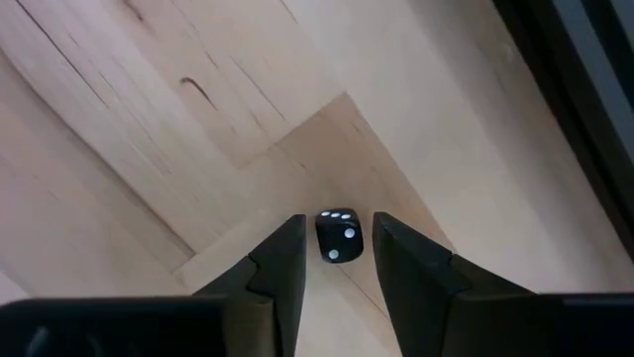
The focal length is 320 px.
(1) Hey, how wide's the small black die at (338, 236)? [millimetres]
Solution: My estimate is 14 mm.
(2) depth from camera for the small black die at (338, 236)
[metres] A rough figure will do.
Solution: Roughly 0.10 m.
